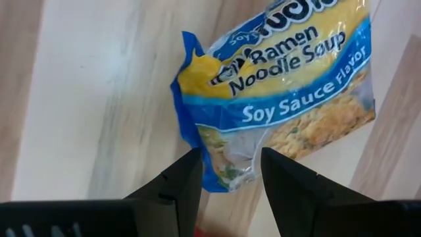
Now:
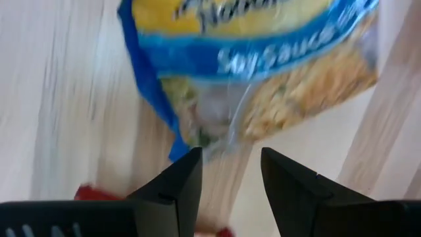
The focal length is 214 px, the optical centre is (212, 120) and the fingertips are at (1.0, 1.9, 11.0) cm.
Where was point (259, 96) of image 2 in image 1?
[276, 136]
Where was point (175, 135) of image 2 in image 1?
[207, 167]
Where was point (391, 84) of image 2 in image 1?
[391, 115]
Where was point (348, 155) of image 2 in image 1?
[354, 175]
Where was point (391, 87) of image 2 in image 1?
[390, 117]
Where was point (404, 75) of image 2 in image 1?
[402, 105]
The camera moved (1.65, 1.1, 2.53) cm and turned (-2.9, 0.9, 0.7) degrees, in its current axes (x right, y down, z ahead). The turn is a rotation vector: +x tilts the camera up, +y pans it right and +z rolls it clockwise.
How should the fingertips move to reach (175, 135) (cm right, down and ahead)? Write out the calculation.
In image 1: (207, 167)
Lens distortion: small
Corrected for the turn = (207, 167) rotated by (2.9, -0.9, -0.7) degrees = (204, 156)
Parallax in x = 204 - 175 = 29 px
Pixels from centre = 204 - 212 = -8 px
Depth = (focal length × move right - pixels from centre × move ahead) / parallax = (214 × 1.65 - (-8) × 2.53) / 29 = (353.1 - (-20.24)) / 29 = 373.34 / 29 = 12.9 cm
Right of the camera = (x - centre x) × depth / focal length = (175 - 212) × 12.9 / 214 = -2.2 cm
Down from the camera = (y - centre y) × depth / focal length = (135 - 120) × 12.9 / 214 = 0.9 cm
Offset = (right, down, depth) - fingertips = (-2.2, 0.9, 12.9) - (1.0, 1.9, 11.0) = (-3.2, -1.0, 1.9) cm
Would the fingertips close on that exact spot? no
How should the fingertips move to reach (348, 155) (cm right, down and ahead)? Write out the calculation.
In image 1: (354, 175)
Lens distortion: small
Corrected for the turn = (354, 175) rotated by (2.9, -0.9, -0.7) degrees = (348, 161)
Parallax in y = 161 - 155 = 6 px, too small to triangulate
Estimated depth ≈ 17.9 cm
Right of the camera = (x - centre x) × depth / focal length = (348 - 212) × 17.9 / 214 = 11.4 cm
Down from the camera = (y - centre y) × depth / focal length = (155 - 120) × 17.9 / 214 = 2.9 cm
Offset = (right, down, depth) - fingertips = (11.4, 2.9, 17.9) - (1.0, 1.9, 11.0) = (10.4, 1.0, 6.9) cm
Would the fingertips close on that exact spot? no
